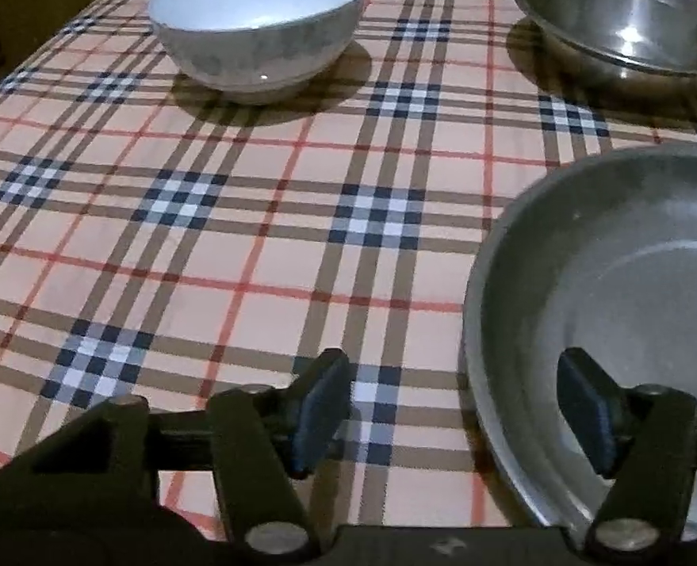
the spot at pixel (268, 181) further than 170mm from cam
yes

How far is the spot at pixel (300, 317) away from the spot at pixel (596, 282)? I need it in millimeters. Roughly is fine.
116

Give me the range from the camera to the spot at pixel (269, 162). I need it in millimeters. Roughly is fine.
300

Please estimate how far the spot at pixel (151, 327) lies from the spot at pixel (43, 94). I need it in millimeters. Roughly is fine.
235

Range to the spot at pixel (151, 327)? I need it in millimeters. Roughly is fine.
234

